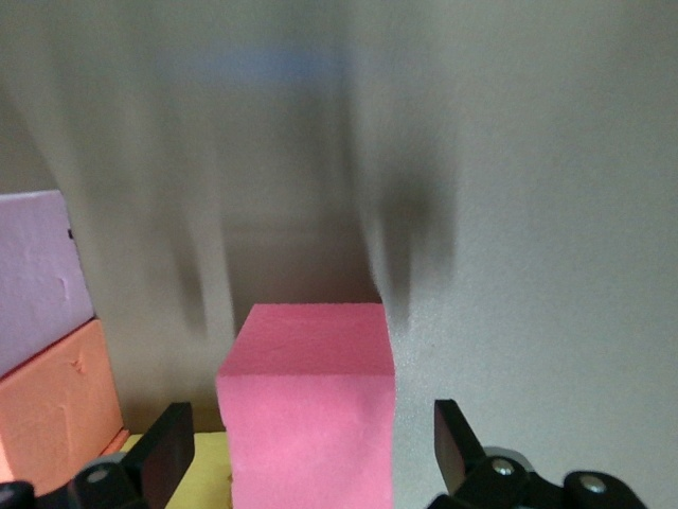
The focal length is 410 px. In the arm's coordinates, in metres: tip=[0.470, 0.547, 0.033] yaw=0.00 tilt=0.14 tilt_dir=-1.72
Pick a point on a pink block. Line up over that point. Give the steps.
Pink block: pixel (309, 408)
Spot straight below the gripper: (314, 405)
Gap right in the picture ≈ 0.001 m
Gap up in the picture ≈ 0.019 m
Picture right, in the arm's axes = (cos(yaw), sin(yaw)) = (cos(0.00), sin(0.00)) = (1.000, 0.000)
Picture up, in the arm's axes = (-sin(yaw), cos(yaw)) = (0.000, 1.000)
Move = gap right × picture right + gap up × picture up = 0.001 × (1.000, 0.000) + 0.019 × (0.000, 1.000) = (0.001, 0.019) m
Target = tip + move = (0.470, 0.547) + (0.001, 0.019) = (0.471, 0.566) m
Distance to move = √(0.001² + 0.019²) = 0.019 m
Lined up before the move (within 0.02 m)? 0.019 < 0.02, so yes
